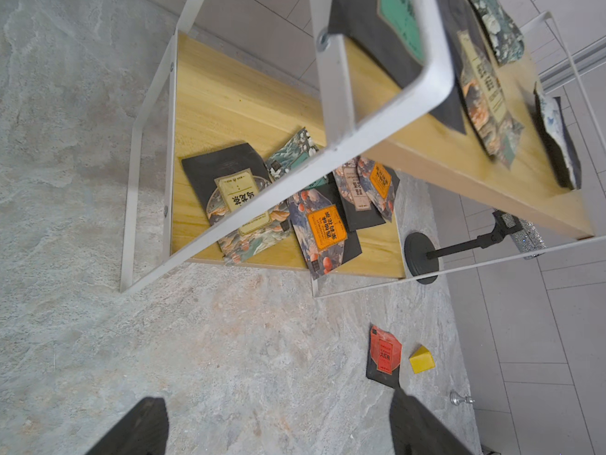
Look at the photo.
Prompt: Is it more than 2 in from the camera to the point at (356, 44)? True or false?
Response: True

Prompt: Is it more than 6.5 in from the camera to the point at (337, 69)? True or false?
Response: False

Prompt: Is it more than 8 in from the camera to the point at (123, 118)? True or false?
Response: True

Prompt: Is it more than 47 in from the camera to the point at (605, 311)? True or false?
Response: False

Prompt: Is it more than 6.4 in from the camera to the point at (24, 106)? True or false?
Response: True

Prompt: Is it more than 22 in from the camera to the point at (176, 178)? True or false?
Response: False

